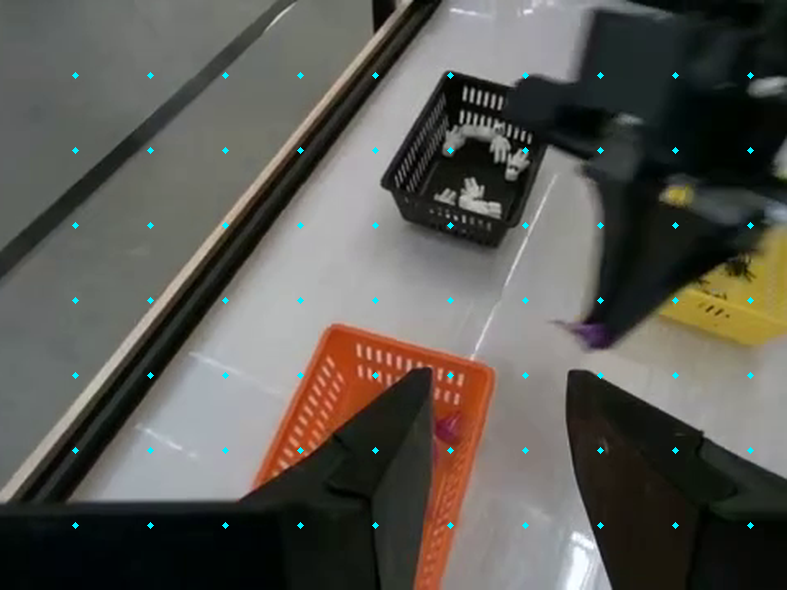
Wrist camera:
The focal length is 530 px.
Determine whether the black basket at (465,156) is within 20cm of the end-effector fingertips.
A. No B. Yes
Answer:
A
